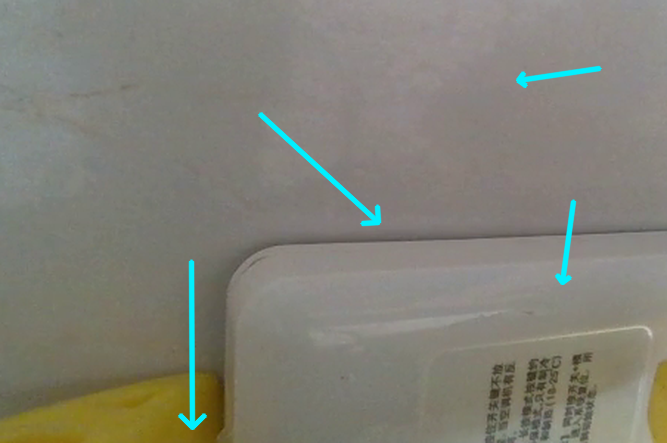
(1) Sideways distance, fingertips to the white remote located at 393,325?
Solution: 0.005 m left
